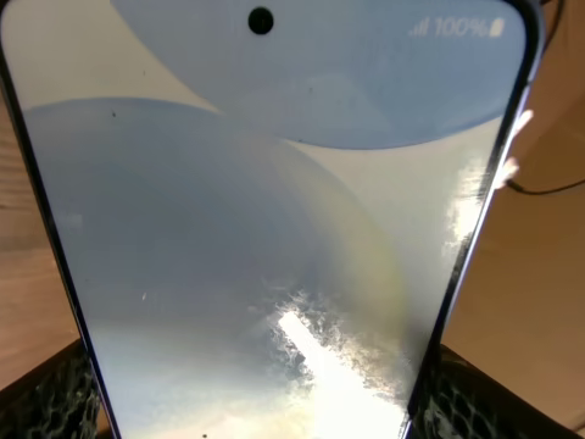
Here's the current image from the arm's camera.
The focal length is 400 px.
* **camera range to pixel (371, 210) (inches):** 2.6
* **pixel (282, 223) depth value (inches):** 2.6
* **lens-to-pixel (260, 215) distance (inches):** 2.5
